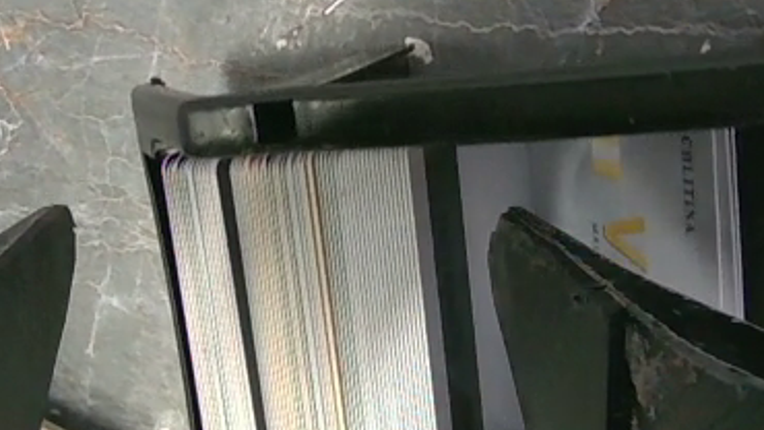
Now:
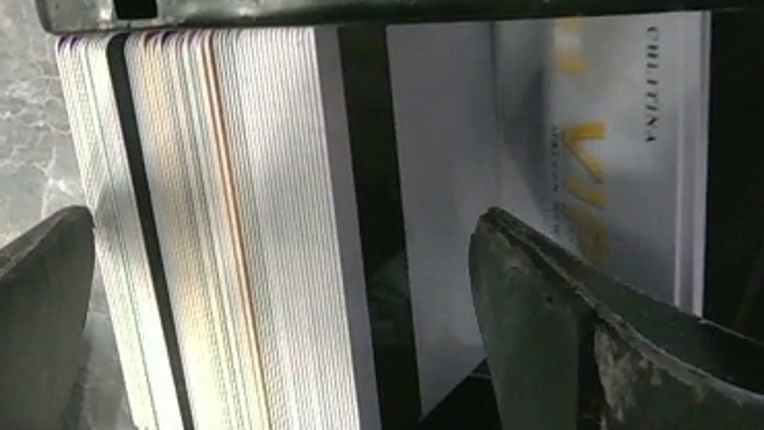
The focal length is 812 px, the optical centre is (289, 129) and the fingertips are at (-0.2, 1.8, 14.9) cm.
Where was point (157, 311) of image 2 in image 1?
[251, 410]
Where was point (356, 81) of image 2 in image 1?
[436, 192]
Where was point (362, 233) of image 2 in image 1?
[443, 325]
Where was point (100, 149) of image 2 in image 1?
[202, 260]
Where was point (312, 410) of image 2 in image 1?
out of view
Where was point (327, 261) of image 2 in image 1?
[416, 353]
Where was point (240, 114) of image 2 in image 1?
[338, 223]
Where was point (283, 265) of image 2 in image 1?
[375, 360]
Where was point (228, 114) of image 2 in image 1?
[326, 224]
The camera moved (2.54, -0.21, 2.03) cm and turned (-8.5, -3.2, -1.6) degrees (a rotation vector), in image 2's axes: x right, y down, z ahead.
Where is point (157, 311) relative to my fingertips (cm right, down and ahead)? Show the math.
Same point in image 1: (251, 410)
Lens distortion: small
With the camera's turn undone = (251, 410) rotated by (8.5, 3.2, 1.6) degrees = (291, 280)
Shift in x = 291 - 157 = 134 px
Pixels from centre = 291 - 289 = 2 px
Depth = (focal length · move right - pixels from centre · move ahead) / shift = (812 · 2.54 - 2 · 2.03) / 134 = (2062.48 - 4.06) / 134 = 2058.42 / 134 = 15.4 cm
Right of the camera = (x - centre x) · depth / focal length = (157 - 289) · 15.4 / 812 = -2.5 cm
Down from the camera = (y - centre y) · depth / focal length = (311 - 129) · 15.4 / 812 = 3.5 cm
Offset = (right, down, depth) - fingertips = (-2.5, 3.5, 15.4) - (-0.2, 1.8, 14.9) = (-2.3, 1.7, 0.5) cm
Between the fingers? maybe
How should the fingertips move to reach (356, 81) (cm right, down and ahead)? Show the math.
Same point in image 1: (436, 192)
Lens distortion: small
With the camera's turn undone = (436, 192) rotated by (8.5, 3.2, 1.6) degrees = (483, 76)
Shift in x = 483 - 356 = 127 px
Pixels from centre = 483 - 289 = 194 px
Depth = (focal length · move right - pixels from centre · move ahead) / shift = (812 · 2.54 - 194 · 2.03) / 127 = (2062.48 - 393.82) / 127 = 1668.66 / 127 = 13.1 cm
Right of the camera = (x - centre x) · depth / focal length = (356 - 289) · 13.1 / 812 = 1.1 cm
Down from the camera = (y - centre y) · depth / focal length = (81 - 129) · 13.1 / 812 = -0.8 cm
Offset = (right, down, depth) - fingertips = (1.1, -0.8, 13.1) - (-0.2, 1.8, 14.9) = (1.3, -2.6, -1.8) cm
Between the fingers? no
